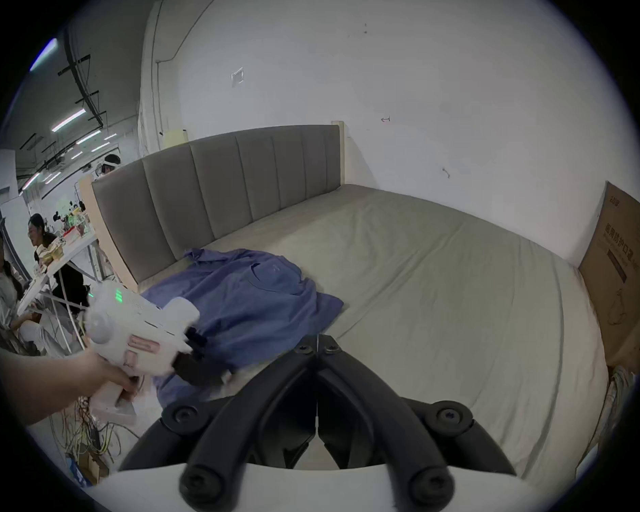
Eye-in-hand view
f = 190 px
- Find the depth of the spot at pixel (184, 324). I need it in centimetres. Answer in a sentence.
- The camera is separated from the spot at pixel (184, 324) by 19.0 centimeters.
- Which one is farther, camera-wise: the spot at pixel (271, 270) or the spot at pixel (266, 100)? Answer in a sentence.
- Between the spot at pixel (271, 270) and the spot at pixel (266, 100), the more distant from the lens is the spot at pixel (266, 100).
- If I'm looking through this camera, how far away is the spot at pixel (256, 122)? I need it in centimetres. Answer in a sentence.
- From the viewpoint of this photo, the spot at pixel (256, 122) is 134.0 centimeters away.
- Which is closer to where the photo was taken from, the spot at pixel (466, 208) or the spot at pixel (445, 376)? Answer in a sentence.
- Of the spot at pixel (466, 208) and the spot at pixel (445, 376), nearest the camera position is the spot at pixel (445, 376).
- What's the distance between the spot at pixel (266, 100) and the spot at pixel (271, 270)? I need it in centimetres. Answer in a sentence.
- The segment joining the spot at pixel (266, 100) and the spot at pixel (271, 270) has a length of 148.2 centimeters.
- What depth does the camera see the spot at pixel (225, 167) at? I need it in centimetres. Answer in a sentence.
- The camera depth at the spot at pixel (225, 167) is 55.2 centimeters.
